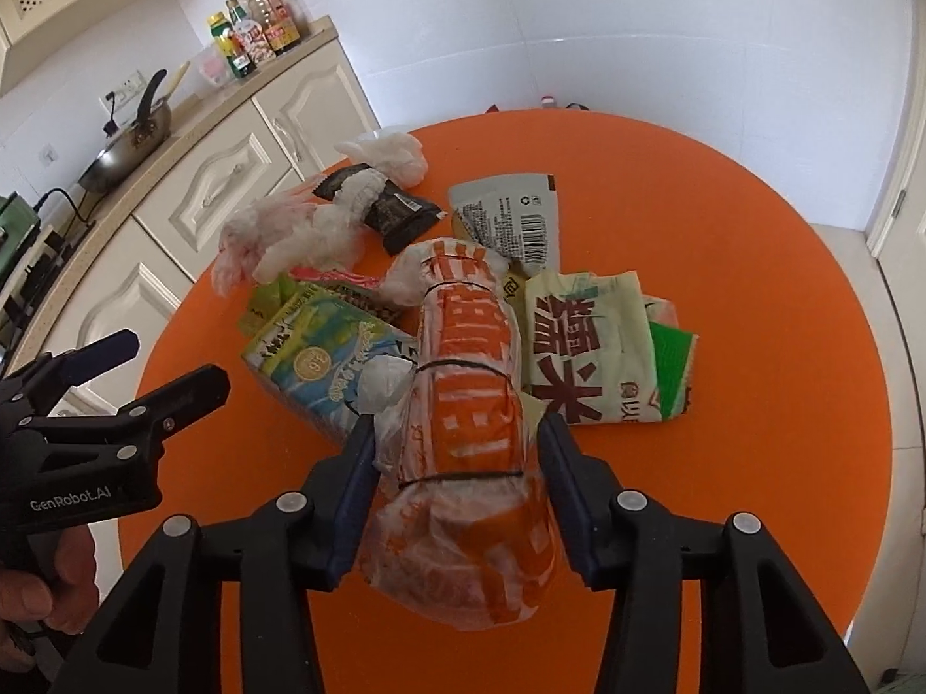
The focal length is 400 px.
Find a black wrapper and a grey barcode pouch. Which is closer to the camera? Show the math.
Black wrapper: at (395, 211), depth ≈ 25.9 cm
Grey barcode pouch: at (513, 214), depth ≈ 18.7 cm
Depths: 18.7 < 25.9
Answer: grey barcode pouch
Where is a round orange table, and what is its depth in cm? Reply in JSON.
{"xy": [761, 283], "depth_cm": 16.7}
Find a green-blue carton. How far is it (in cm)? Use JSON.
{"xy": [316, 355], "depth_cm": 16.1}
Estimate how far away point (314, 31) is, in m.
0.872
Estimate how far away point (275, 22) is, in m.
0.778
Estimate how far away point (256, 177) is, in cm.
77.9
